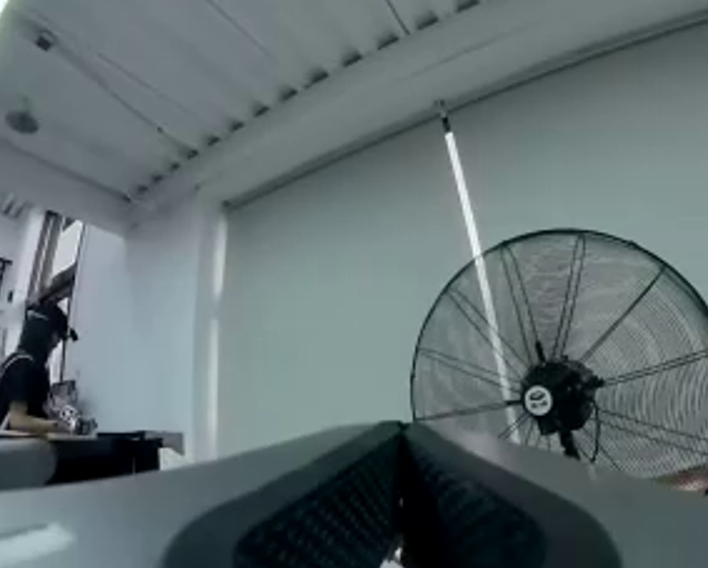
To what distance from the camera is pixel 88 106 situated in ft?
6.697

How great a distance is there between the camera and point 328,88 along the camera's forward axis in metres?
2.001

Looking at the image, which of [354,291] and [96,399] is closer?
[354,291]

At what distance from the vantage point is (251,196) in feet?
8.675

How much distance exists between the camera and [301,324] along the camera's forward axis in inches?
83.17

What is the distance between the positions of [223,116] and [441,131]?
1.414 metres

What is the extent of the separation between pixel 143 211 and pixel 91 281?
105.1cm

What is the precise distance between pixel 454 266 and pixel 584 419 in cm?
104.0

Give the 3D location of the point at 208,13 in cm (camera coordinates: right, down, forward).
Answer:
(-76.3, -130.9, 157.3)

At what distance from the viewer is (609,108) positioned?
1400mm

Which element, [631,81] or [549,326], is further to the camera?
[631,81]

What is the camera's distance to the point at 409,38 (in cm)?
176.8

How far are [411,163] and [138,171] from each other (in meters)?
2.184

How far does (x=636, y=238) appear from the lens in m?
1.261

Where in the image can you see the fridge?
(21, 459)

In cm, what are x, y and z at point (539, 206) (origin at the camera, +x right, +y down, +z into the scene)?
(81.5, -33.5, 151.7)

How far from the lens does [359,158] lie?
85.79 inches

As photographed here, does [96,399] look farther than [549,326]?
Yes
